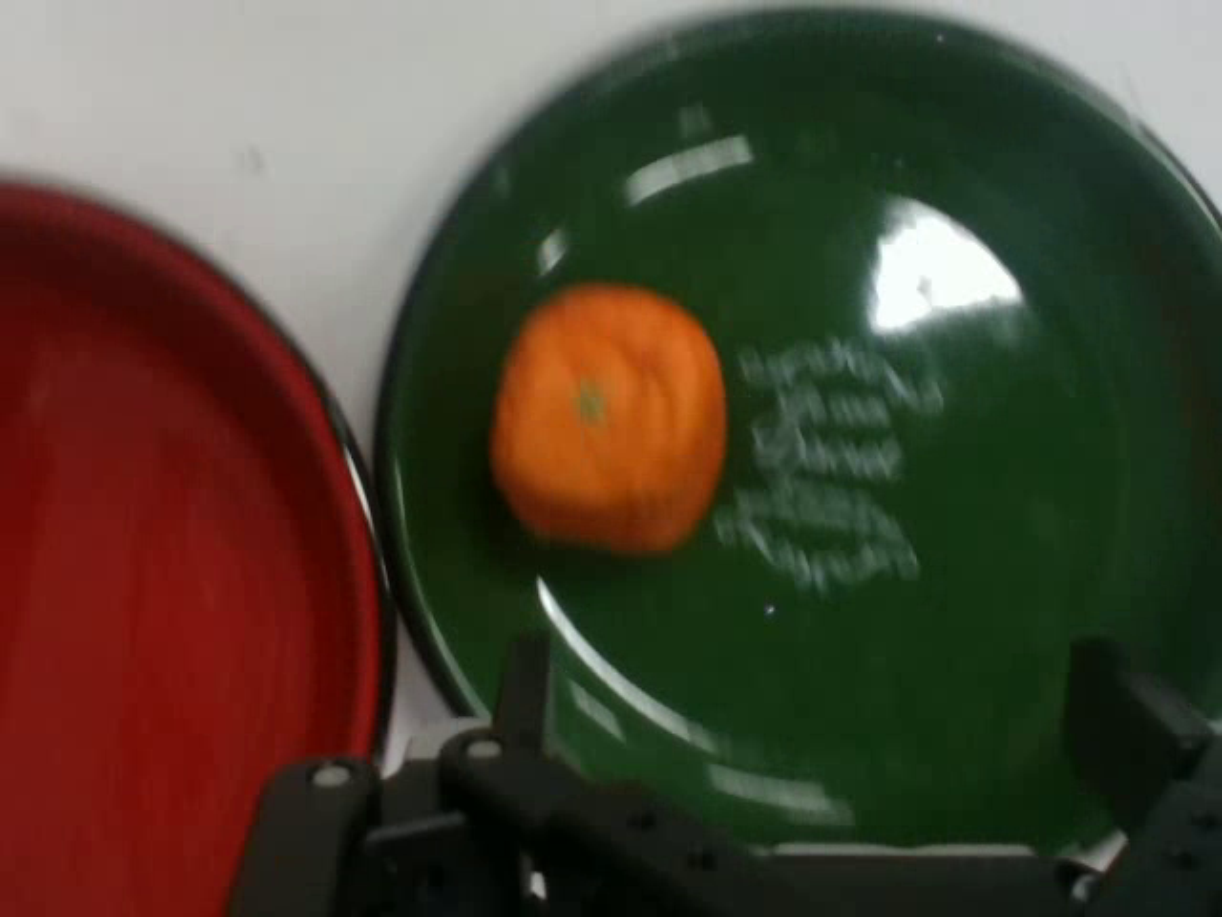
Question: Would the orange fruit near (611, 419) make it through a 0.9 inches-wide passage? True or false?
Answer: False.

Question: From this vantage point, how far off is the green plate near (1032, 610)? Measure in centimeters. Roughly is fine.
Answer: 30 centimeters.

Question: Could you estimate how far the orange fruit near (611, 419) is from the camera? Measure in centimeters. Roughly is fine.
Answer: 27 centimeters.

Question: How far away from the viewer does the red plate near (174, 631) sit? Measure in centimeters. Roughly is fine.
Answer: 31 centimeters.

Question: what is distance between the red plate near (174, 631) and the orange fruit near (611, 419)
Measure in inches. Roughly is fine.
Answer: 5 inches.

